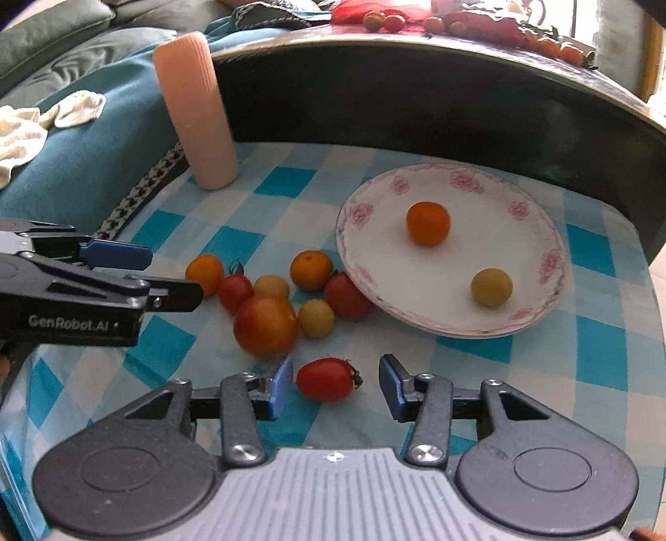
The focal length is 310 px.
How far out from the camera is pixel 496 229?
238 millimetres

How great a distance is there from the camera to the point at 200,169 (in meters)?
0.310

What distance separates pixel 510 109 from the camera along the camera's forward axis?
227 mm

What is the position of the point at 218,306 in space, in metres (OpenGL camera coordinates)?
(-0.092, -0.014, -0.235)

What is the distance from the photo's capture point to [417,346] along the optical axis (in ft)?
0.651

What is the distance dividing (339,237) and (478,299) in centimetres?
10.8

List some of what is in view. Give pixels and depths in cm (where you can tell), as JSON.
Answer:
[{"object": "orange fruit", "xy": [427, 223], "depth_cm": 22.4}, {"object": "wall", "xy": [617, 45]}, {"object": "tall ribbed peach cylinder", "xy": [195, 112], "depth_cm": 25.1}, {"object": "yellow-green fruit", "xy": [491, 286], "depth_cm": 18.8}, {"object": "large red-orange tomato", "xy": [265, 327], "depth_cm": 18.2}, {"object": "white floral plate", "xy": [374, 258], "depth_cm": 23.4}]

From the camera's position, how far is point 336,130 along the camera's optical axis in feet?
1.108

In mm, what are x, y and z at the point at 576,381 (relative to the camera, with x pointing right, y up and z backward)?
(169, -65, -160)

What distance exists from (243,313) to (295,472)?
0.146 m

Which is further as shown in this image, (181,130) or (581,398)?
(181,130)

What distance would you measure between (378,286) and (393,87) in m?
0.212

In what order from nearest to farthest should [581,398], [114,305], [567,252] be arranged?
1. [114,305]
2. [581,398]
3. [567,252]

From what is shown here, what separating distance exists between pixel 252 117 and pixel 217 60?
3.85 inches

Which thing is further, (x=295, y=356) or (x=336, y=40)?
(x=336, y=40)

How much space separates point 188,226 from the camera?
300 millimetres

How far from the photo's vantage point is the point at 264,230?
283 millimetres

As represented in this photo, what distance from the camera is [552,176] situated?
0.260 m
